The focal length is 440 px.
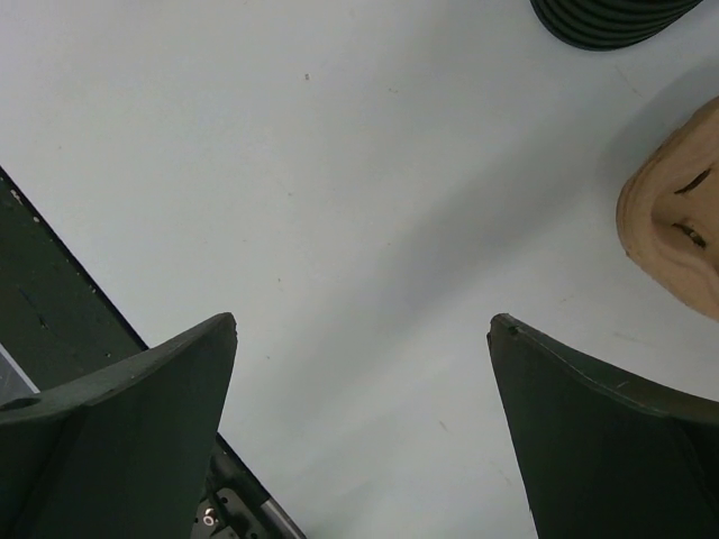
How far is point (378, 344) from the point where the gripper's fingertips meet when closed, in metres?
0.177

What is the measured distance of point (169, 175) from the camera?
0.334 meters

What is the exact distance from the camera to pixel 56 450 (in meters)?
0.064

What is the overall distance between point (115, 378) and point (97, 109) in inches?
12.92

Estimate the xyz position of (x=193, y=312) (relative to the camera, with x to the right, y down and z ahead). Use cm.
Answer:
(-13.8, 3.3, 35.4)

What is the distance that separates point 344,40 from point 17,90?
27.4 centimetres

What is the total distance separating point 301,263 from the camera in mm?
324

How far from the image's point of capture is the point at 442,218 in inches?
11.59

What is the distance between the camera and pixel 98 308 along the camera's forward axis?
372 millimetres

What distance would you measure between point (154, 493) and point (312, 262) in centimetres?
23.5

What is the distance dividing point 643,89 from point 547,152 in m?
0.061

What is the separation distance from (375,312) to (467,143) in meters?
0.132

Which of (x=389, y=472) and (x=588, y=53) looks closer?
(x=588, y=53)

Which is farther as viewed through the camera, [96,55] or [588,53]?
[96,55]

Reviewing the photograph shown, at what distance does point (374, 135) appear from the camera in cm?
29.4

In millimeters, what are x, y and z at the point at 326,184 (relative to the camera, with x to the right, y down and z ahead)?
(-27, -61, 308)

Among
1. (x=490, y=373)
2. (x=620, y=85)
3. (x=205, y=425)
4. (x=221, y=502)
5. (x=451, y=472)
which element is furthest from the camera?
(x=221, y=502)

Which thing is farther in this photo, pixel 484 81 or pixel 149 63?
pixel 149 63

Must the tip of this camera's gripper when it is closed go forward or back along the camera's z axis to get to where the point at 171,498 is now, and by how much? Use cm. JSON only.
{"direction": "back", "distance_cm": 4.9}

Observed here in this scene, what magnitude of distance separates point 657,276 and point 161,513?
0.236 m

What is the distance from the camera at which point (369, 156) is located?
0.975 feet

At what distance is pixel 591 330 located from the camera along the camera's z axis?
0.287 m

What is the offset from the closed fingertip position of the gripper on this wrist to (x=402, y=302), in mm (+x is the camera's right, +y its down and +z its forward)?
(28, 5, 163)

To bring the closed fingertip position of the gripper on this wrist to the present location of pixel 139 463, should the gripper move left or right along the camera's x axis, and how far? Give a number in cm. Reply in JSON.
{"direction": "left", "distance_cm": 4.4}

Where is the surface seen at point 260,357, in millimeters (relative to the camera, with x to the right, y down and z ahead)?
(-83, 68, 348)

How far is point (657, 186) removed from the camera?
8.16 inches

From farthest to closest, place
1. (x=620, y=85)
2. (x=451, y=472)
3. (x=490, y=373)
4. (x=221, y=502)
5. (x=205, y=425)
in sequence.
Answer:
(x=221, y=502) > (x=451, y=472) > (x=490, y=373) > (x=620, y=85) > (x=205, y=425)
